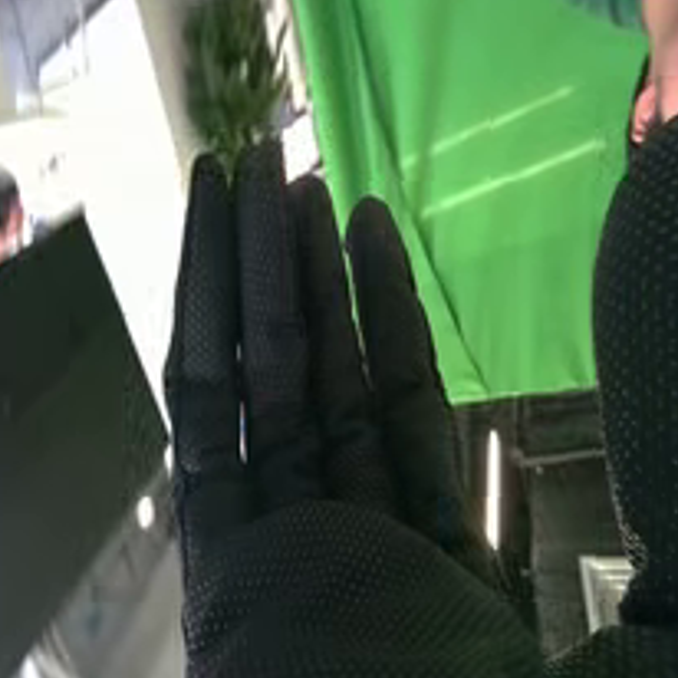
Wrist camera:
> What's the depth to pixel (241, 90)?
Approximately 101.6 inches.
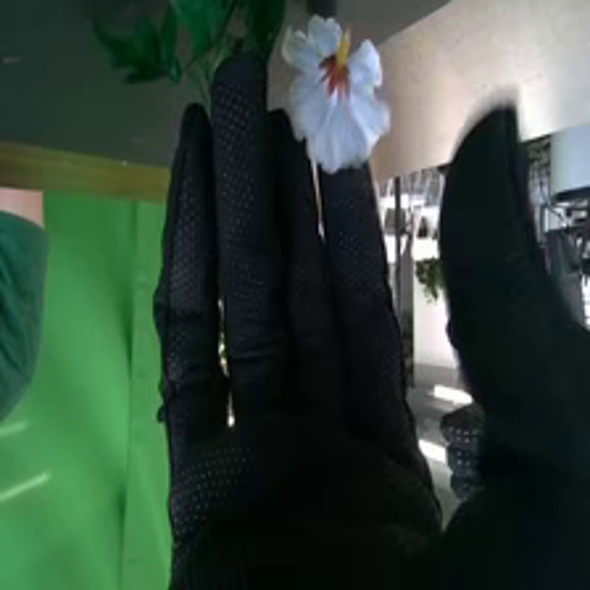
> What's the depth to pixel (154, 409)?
Approximately 46.3 inches.
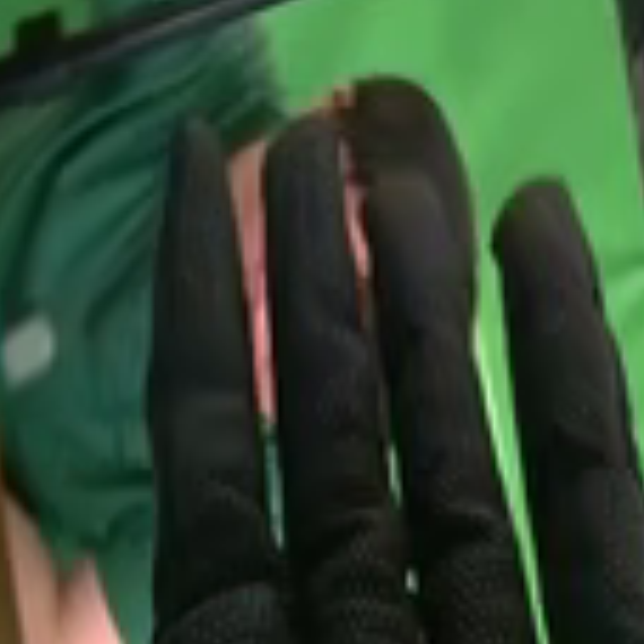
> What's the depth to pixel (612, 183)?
Approximately 53.9 inches.
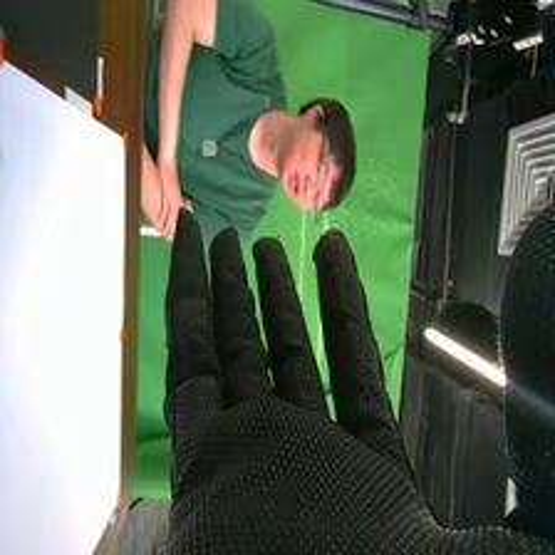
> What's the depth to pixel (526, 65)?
Approximately 75.3 inches.
